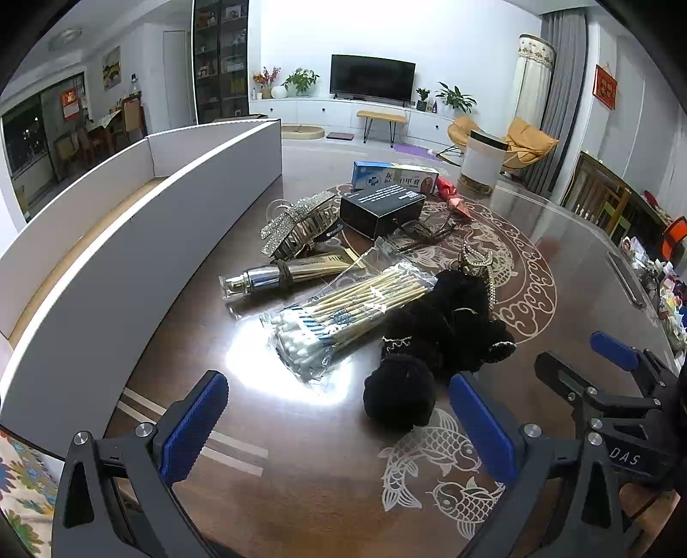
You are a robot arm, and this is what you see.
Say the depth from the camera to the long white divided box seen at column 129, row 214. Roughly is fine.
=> The depth is 15 centimeters.
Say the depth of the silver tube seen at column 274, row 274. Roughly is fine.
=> The depth is 23 centimeters.
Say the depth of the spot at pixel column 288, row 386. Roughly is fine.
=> The depth is 18 centimeters.
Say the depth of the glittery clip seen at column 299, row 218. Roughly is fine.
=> The depth is 24 centimeters.
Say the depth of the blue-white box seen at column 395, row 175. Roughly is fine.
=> The depth is 37 centimeters.
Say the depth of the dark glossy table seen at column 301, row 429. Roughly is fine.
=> The depth is 16 centimeters.
